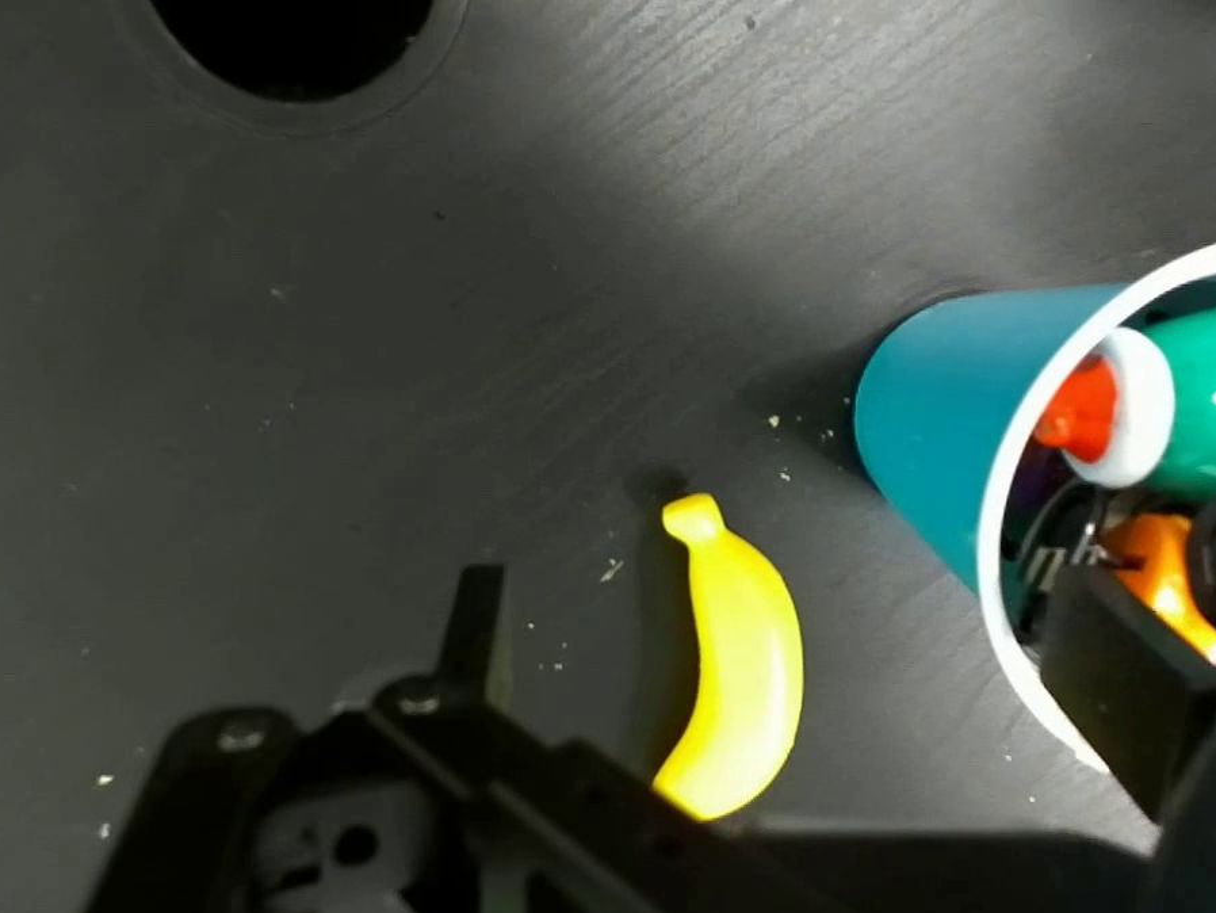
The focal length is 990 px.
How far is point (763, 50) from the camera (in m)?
0.255
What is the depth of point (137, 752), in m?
0.295
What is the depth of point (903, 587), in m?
0.299
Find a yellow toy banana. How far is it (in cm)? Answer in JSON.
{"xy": [737, 740], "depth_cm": 28.4}
